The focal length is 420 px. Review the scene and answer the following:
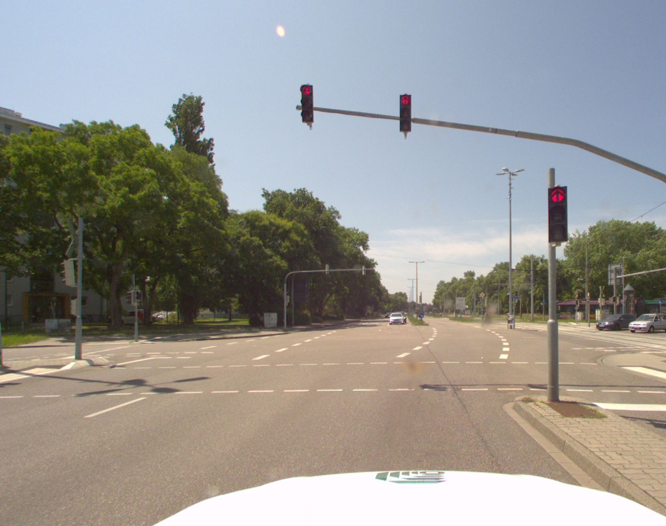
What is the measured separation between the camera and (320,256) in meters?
51.5

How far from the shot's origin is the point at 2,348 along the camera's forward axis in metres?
14.3

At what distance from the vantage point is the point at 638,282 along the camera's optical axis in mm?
67461

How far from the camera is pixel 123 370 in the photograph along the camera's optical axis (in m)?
13.0

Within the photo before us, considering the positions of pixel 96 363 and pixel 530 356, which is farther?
pixel 96 363

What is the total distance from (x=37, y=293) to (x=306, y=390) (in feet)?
190

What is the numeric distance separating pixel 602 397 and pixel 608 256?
77071mm

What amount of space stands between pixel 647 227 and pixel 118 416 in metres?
90.0

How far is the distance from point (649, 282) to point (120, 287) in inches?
3156

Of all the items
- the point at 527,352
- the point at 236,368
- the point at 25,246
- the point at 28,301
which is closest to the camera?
the point at 236,368

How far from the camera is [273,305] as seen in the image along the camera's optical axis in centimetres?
4492

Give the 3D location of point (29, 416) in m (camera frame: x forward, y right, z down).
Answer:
(7.36, -4.68, 2.41)

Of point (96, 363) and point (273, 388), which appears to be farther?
point (96, 363)

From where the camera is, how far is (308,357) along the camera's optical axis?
48.6ft

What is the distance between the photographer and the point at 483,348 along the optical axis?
16581 mm

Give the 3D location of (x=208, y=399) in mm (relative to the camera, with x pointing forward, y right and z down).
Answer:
(7784, -2147, 2406)

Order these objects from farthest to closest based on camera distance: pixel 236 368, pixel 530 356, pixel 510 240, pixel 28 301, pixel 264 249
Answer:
pixel 28 301, pixel 264 249, pixel 510 240, pixel 530 356, pixel 236 368

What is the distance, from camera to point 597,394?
6948 mm

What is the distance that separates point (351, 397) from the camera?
24.0ft

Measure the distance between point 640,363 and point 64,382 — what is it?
15.5 metres

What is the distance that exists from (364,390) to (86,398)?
5.24m

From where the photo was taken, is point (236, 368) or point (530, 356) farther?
point (530, 356)

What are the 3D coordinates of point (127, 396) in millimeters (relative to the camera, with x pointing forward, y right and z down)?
(8722, -3874, 2573)
